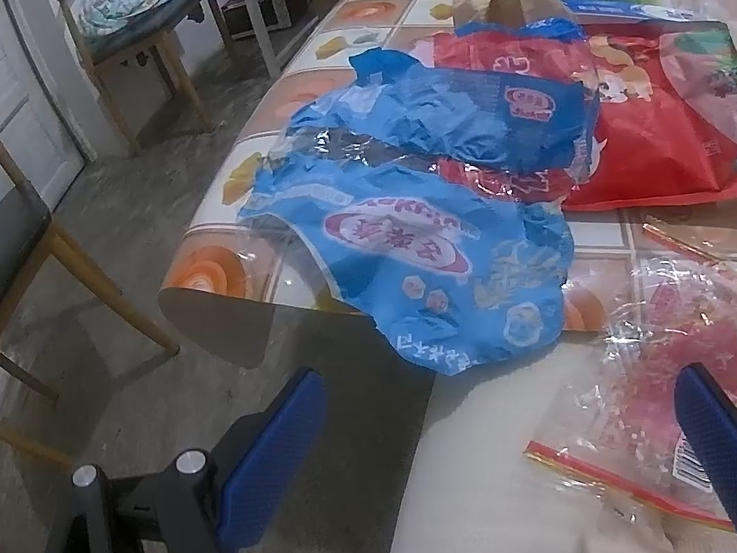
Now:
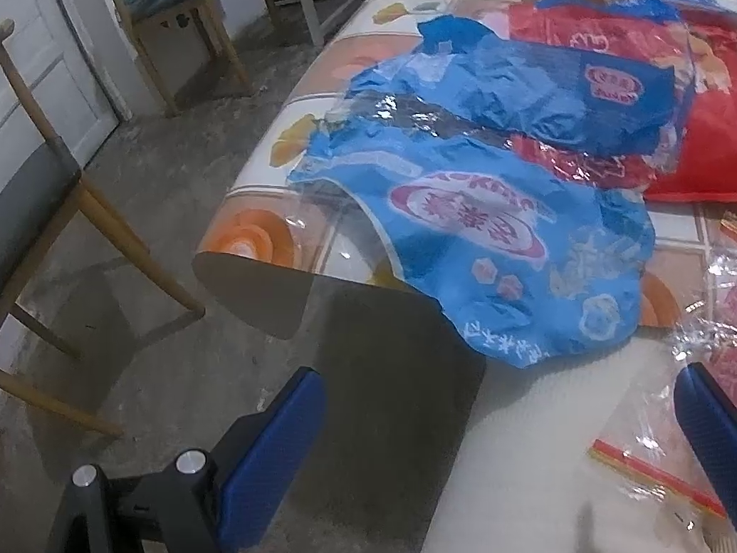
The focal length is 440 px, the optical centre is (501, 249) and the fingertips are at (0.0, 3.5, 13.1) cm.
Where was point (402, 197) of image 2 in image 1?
[335, 224]
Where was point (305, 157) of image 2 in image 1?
[252, 194]
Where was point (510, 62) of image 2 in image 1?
[434, 89]
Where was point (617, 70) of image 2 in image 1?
[533, 90]
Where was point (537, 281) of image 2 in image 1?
[461, 294]
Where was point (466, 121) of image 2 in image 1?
[394, 148]
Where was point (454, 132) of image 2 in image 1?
[383, 160]
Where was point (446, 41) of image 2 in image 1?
[376, 73]
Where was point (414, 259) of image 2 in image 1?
[349, 280]
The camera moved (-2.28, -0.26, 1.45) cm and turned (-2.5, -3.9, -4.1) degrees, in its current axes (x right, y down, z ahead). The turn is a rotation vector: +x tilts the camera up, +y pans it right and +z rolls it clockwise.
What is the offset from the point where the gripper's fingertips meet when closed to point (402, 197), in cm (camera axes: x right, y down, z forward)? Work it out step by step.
Same point in image 1: (335, 224)
Lens distortion: too large to triangulate
Estimated depth ≈ 21.6 cm
Right of the camera ≈ -5.0 cm
Down from the camera ≈ -2.7 cm
From the fingertips = (right, down, depth) − fingertips = (-5.0, -2.7, 21.6) − (0.0, 3.5, 13.1) = (-5.0, -6.2, 8.5) cm
If I closed now, would that point be between the fingertips? no
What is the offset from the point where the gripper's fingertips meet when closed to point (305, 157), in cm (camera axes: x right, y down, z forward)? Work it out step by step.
Same point in image 1: (252, 194)
Lens distortion: too large to triangulate
Estimated depth ≈ 25.8 cm
Right of the camera ≈ -12.6 cm
Down from the camera ≈ -6.0 cm
From the fingertips = (right, down, depth) − fingertips = (-12.6, -6.0, 25.8) − (0.0, 3.5, 13.1) = (-12.6, -9.5, 12.7) cm
If I closed now, would that point be between the fingertips? no
